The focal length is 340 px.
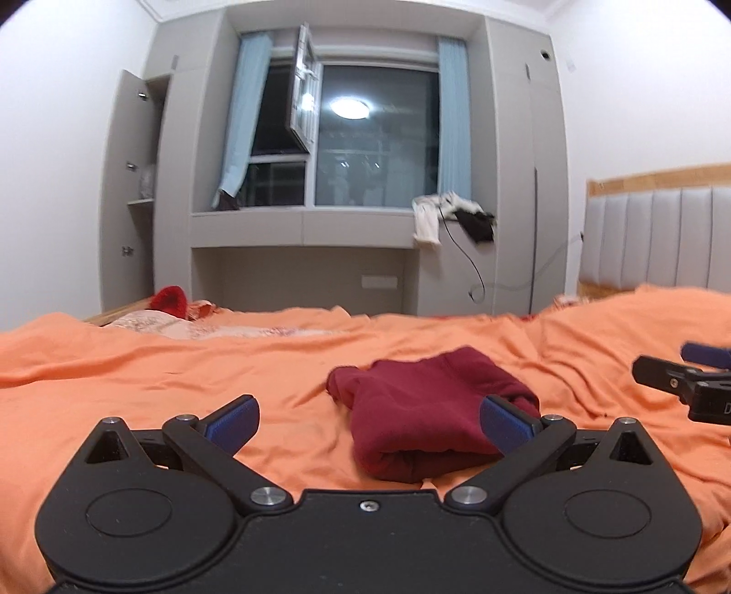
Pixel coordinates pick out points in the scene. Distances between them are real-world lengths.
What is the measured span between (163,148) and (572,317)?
7.441 ft

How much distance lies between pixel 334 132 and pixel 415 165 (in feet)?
2.421

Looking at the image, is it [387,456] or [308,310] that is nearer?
[387,456]

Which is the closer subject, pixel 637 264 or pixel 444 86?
pixel 637 264

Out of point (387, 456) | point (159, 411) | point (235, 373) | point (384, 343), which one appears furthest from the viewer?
point (384, 343)

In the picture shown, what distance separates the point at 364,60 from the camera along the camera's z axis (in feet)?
7.354

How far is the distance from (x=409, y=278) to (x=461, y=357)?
1784 millimetres

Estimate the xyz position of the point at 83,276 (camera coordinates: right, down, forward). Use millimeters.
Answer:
(-1638, -223, 1405)

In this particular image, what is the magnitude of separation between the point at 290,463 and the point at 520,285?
1.977 m

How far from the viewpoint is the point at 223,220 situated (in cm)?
179.2

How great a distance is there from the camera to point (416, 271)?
200.6 centimetres

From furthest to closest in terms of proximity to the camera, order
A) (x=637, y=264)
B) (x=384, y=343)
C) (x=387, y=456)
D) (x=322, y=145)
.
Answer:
(x=322, y=145), (x=637, y=264), (x=384, y=343), (x=387, y=456)

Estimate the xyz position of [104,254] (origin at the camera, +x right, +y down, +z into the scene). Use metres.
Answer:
(-1.624, -0.375, 1.566)

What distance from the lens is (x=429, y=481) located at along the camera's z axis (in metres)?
0.284

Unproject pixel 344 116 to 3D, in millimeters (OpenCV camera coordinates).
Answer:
(-223, -1681, 2495)

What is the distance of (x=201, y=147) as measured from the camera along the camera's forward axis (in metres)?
1.743

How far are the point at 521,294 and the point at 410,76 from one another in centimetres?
212.3

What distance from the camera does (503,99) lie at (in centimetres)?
176.5

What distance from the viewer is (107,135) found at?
1.356 metres

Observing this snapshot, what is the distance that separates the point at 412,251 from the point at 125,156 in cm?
202.2

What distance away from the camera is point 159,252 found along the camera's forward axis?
5.830 ft

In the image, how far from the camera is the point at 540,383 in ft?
1.600

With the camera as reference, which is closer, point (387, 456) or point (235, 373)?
point (387, 456)
